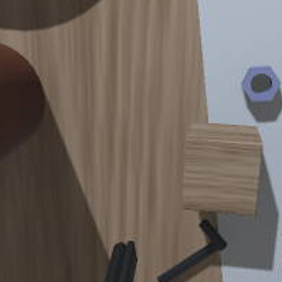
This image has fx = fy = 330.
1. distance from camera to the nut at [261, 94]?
6.1 inches
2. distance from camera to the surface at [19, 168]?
8.1 inches
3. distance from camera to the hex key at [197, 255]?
7.4 inches
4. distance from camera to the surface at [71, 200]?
8.0 inches
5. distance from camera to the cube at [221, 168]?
5.5 inches
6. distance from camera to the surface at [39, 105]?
7.2 inches
